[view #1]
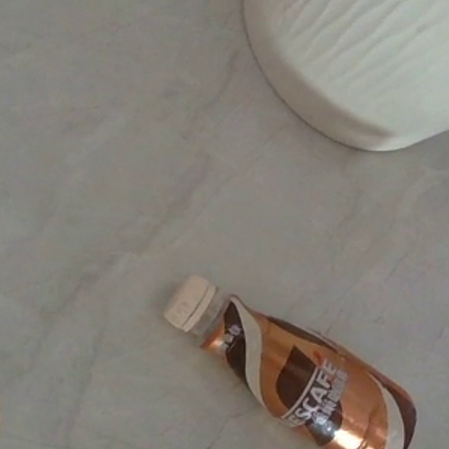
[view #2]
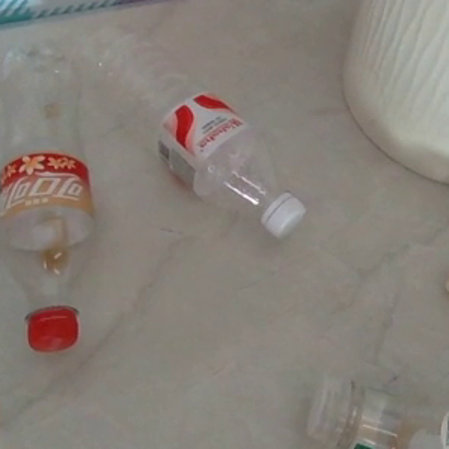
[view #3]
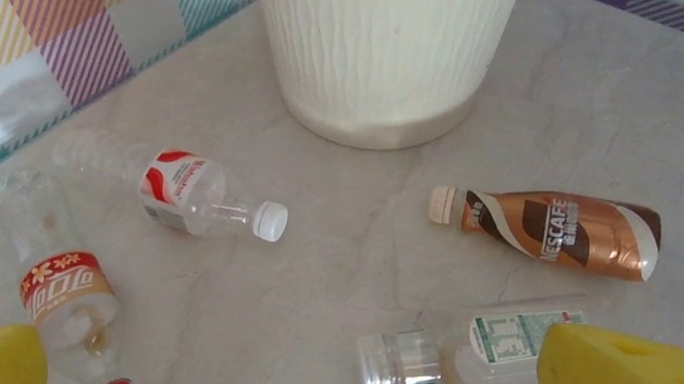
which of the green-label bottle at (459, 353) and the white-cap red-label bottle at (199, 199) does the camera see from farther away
The white-cap red-label bottle.
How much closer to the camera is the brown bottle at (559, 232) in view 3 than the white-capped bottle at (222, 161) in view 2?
6.9 centimetres.
